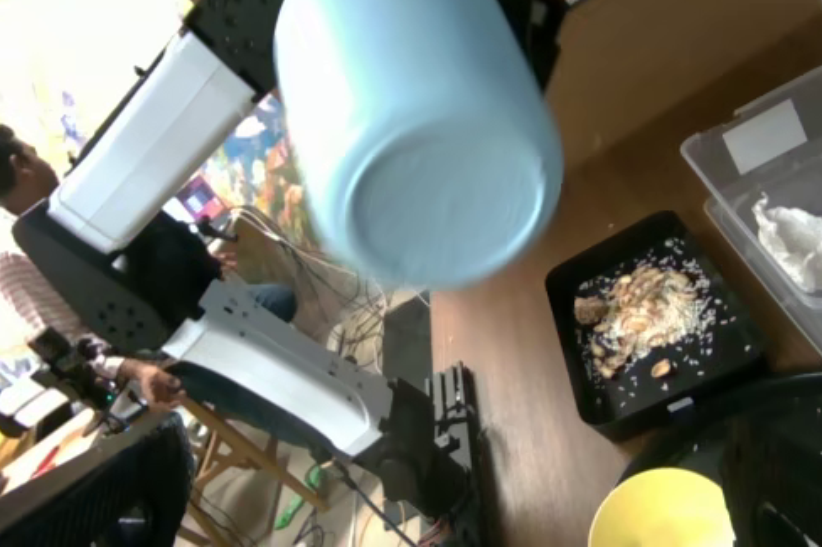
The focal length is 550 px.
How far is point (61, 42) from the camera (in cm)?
226.4
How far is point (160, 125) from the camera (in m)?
0.34
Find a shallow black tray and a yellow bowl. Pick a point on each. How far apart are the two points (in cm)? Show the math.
Shallow black tray: pixel (608, 403), depth ~ 57.8 cm
Yellow bowl: pixel (664, 507), depth ~ 43.8 cm
Difference across the image ~ 4.4 cm
Depth difference = 57.8 - 43.8 = 14.0 cm
Straight-line distance = sqrt(difference across the image**2 + depth difference**2) = sqrt(4.4**2 + 14.0**2) = 14.7 cm
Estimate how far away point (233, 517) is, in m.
2.23
